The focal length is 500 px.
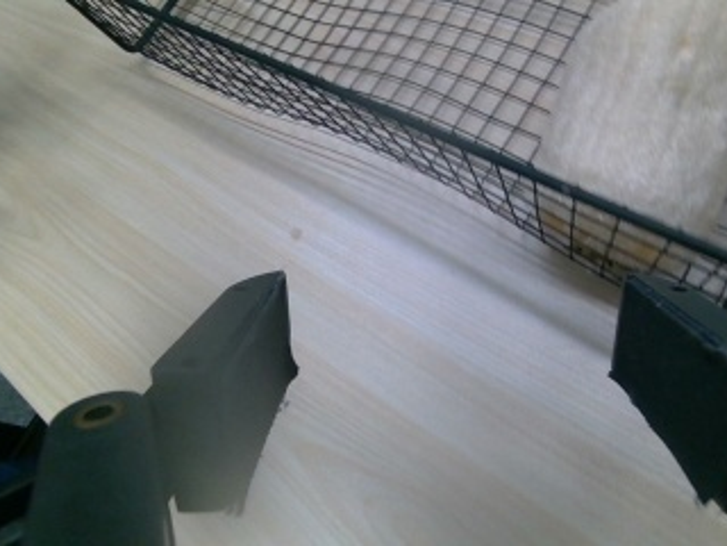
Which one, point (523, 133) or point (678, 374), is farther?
point (523, 133)

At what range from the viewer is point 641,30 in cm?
14.3

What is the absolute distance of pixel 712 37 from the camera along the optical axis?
5.35 inches

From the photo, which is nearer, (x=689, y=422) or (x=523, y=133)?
(x=689, y=422)

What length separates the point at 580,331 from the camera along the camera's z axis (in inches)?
7.20

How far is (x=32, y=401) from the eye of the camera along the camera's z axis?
0.908ft

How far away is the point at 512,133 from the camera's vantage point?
0.711ft

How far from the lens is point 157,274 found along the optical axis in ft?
0.89

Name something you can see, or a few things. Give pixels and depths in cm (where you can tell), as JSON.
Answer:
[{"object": "roll", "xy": [657, 117], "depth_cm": 13.7}, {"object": "basket", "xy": [382, 117]}]

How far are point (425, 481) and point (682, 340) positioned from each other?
138mm

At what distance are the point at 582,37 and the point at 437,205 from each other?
0.288 feet

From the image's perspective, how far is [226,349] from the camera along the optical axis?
75mm

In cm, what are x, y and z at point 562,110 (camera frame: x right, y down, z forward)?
(6.6, -5.4, 15.7)

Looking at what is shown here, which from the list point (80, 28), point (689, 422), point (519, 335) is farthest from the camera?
point (80, 28)

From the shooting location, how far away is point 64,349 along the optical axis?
280 mm

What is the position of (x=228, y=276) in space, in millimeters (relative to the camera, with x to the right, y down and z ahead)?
(-67, 2, 254)

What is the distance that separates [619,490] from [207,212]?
0.751ft

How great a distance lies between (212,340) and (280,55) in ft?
0.83
